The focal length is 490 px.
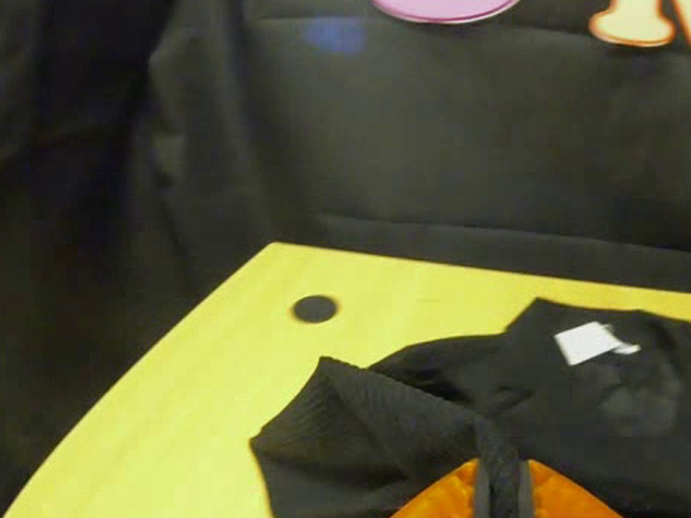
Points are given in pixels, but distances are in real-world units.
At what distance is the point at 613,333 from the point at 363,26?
57.4 cm

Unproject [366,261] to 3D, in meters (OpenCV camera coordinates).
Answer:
(0.026, 0.003, 0.589)

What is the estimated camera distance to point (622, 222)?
1.932 feet

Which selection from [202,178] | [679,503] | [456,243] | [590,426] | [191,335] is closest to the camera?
[679,503]

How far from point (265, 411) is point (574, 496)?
298mm

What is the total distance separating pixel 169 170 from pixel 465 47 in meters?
0.53

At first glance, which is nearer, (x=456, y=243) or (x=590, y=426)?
(x=590, y=426)

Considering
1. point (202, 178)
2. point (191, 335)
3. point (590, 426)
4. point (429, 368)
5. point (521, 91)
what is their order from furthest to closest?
point (202, 178), point (521, 91), point (191, 335), point (429, 368), point (590, 426)

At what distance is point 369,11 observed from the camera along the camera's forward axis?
0.61 metres

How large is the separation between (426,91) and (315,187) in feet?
0.79

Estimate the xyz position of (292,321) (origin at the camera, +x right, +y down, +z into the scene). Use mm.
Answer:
(-56, 70, 481)

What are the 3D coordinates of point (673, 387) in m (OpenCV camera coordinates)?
(0.258, 0.124, 0.306)

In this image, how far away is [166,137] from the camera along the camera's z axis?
76.1 centimetres

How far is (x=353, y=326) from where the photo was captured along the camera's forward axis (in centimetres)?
46.7

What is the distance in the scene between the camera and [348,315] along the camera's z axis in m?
0.48

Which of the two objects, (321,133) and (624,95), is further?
(321,133)

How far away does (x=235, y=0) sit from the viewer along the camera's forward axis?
681 mm

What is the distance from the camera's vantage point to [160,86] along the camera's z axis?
719mm

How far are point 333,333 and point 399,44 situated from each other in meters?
0.46

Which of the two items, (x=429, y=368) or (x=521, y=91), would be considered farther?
(x=521, y=91)

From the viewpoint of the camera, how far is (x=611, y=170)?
0.57 meters

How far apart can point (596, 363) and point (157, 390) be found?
39.3 cm

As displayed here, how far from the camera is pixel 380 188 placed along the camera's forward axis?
708mm
